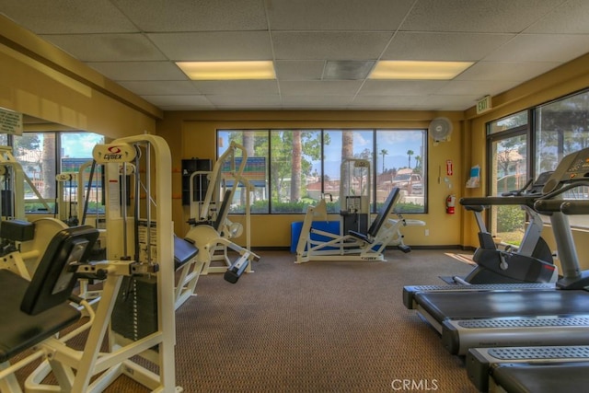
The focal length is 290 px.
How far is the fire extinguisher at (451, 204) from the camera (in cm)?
524.6
